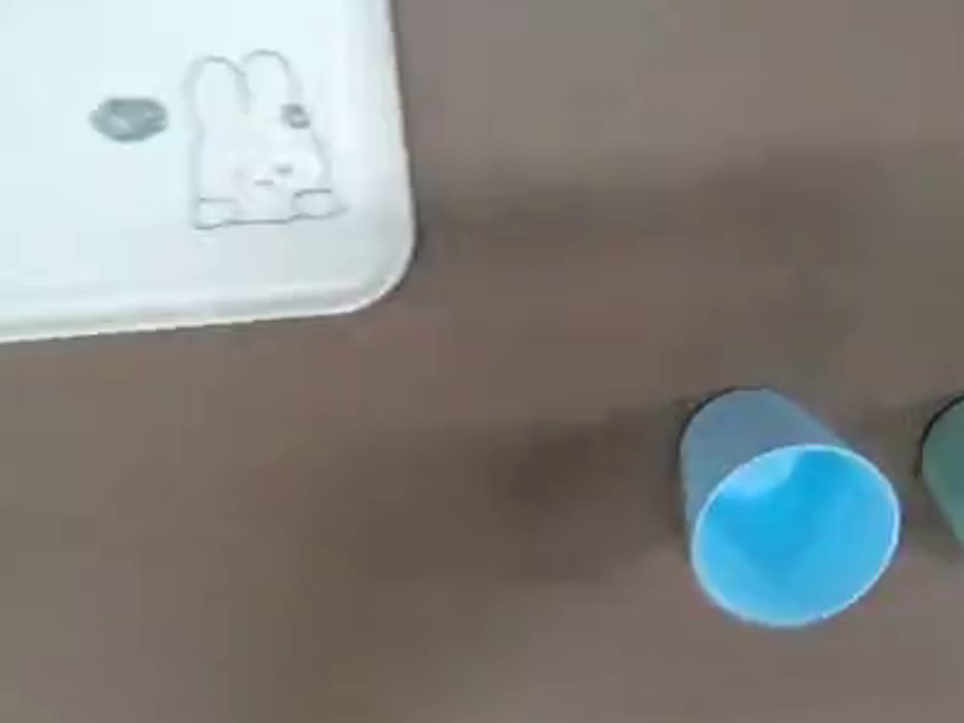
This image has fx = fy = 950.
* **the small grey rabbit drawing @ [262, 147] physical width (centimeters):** 4.8
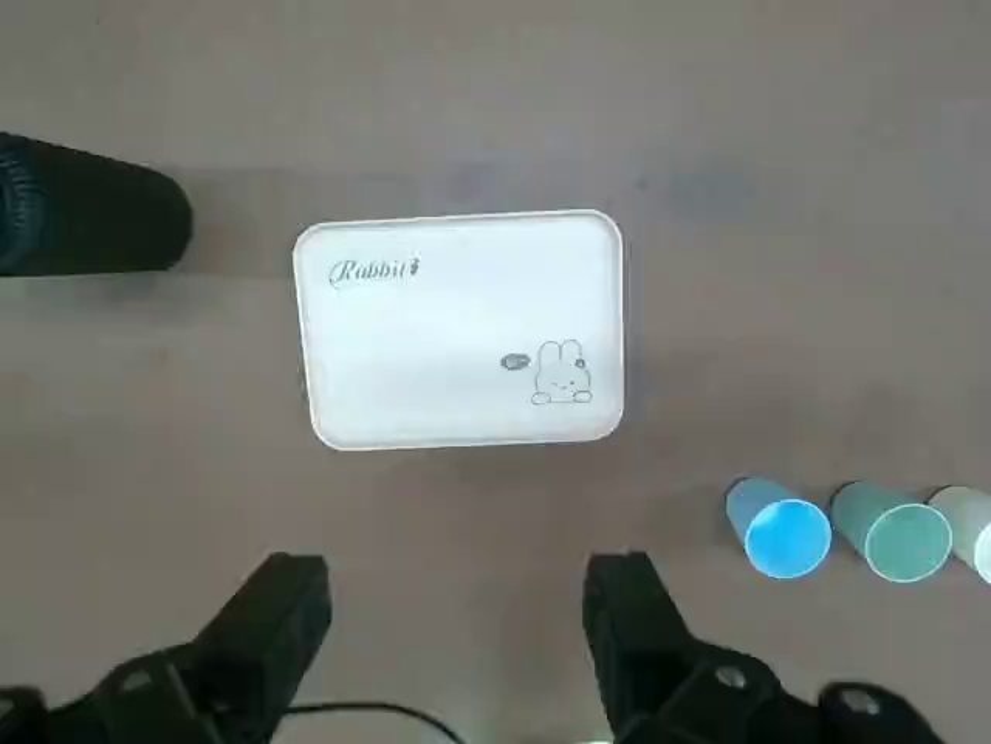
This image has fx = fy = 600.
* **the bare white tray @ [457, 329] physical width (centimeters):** 22.3
